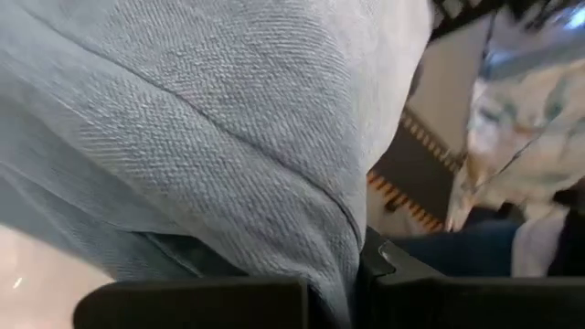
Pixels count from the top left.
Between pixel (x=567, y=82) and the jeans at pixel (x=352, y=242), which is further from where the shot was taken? pixel (x=567, y=82)
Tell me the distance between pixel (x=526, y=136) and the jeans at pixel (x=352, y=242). approx. 2425 mm
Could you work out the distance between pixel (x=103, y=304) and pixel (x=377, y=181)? approx. 1672 mm
